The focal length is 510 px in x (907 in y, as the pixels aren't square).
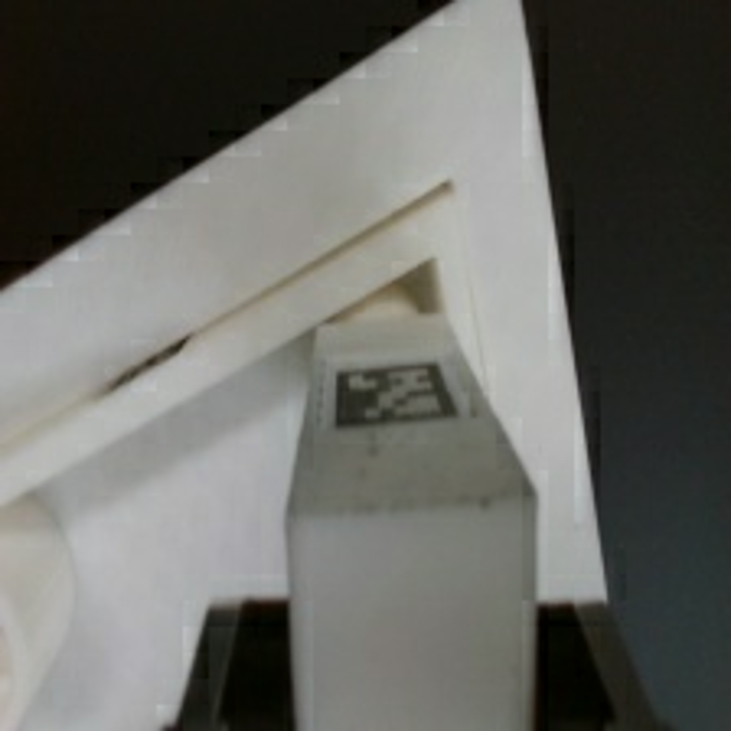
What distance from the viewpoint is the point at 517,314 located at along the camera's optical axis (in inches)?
4.75

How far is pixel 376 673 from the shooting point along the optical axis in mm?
61

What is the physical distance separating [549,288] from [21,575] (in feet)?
0.473

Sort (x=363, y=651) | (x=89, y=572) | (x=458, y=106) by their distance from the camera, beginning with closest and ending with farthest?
(x=363, y=651) < (x=458, y=106) < (x=89, y=572)

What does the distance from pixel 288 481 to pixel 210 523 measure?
2.5 cm

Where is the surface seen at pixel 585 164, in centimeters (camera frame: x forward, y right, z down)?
(14.3, 6.0, -3.0)

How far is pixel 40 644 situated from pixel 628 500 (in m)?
0.171

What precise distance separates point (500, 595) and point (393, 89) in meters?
0.073

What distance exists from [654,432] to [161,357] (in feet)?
0.455

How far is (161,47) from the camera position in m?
0.139

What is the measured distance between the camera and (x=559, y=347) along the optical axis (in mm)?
121

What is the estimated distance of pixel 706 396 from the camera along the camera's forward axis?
153 millimetres

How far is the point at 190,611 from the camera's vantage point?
0.527 feet

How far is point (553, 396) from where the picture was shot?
0.123 meters

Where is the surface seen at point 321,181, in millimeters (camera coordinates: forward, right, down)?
(117, -11, -23)

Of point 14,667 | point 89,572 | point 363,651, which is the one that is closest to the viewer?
point 363,651

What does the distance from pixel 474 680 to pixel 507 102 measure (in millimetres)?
77

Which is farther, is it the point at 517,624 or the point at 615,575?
the point at 615,575

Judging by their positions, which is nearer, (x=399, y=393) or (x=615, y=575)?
(x=399, y=393)

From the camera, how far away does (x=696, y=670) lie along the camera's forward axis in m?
0.166

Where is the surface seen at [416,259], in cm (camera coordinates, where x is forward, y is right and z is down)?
(11.9, 1.1, -1.3)

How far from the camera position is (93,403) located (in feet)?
0.408

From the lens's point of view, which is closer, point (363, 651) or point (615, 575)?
point (363, 651)
